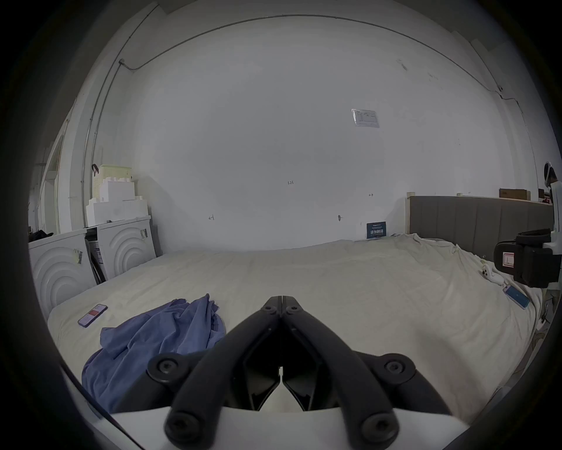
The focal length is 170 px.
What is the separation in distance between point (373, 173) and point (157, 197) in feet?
6.057

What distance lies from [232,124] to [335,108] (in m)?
0.809

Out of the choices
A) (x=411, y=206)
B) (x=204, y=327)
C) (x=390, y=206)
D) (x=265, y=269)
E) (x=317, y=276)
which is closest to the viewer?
(x=204, y=327)

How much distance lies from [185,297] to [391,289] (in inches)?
29.16

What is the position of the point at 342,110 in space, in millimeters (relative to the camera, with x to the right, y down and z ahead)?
(478, -896, 1039)

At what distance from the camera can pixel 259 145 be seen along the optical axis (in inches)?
44.39

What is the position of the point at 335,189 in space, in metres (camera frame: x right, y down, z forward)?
(0.385, -0.263, 1.139)

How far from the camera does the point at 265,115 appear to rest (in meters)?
1.087

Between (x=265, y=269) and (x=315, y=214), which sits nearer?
(x=265, y=269)

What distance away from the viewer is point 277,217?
3.913 feet

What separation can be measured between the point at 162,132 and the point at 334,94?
5.154 feet

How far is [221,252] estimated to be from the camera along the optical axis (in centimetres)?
116.0

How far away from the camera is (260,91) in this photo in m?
1.052

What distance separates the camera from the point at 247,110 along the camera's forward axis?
1087 millimetres

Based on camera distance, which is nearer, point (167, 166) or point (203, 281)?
point (203, 281)

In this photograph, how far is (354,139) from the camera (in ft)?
3.519

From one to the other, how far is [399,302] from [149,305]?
0.846 meters

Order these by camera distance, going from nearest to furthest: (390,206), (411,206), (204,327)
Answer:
(204,327)
(411,206)
(390,206)

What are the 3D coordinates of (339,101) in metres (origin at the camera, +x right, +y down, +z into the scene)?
(0.461, -0.983, 1.026)

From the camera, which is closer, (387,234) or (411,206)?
(411,206)

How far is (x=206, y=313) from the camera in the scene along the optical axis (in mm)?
400

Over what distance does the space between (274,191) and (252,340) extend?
114.5 centimetres

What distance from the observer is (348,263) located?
735 mm
